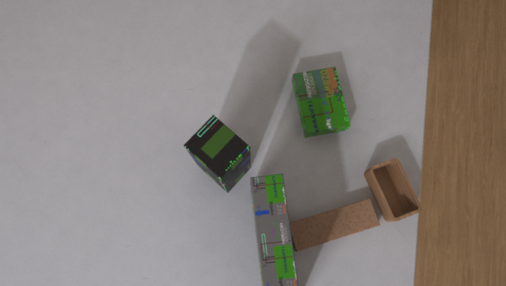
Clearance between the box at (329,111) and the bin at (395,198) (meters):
0.055 m
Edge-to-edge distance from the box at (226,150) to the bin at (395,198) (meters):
0.139 m
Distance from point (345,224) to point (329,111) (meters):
0.136 m
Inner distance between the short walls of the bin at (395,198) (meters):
0.060 m
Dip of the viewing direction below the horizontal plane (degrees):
75 degrees
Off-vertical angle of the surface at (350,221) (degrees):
90 degrees
